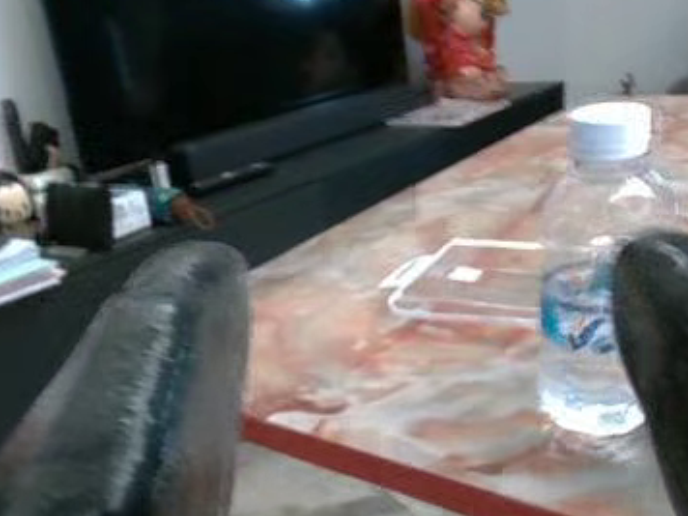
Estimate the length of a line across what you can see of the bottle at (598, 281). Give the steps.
True size ≈ 13.8 cm
Endpoints: (574, 432), (627, 102)
Size in the image = √((627 − 574)² + (432 − 102)²) = 334 px
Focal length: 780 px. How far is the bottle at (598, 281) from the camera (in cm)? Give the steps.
Depth = focal length × true size ÷ size in the image = 780 × 13.8 ÷ 334 = 32.2 cm
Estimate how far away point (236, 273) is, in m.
0.090
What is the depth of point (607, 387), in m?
0.318
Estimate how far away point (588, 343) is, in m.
0.320
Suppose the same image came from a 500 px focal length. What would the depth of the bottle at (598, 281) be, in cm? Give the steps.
Depth = focal length × true size ÷ size in the image = 500 × 13.8 ÷ 334 = 20.7 cm
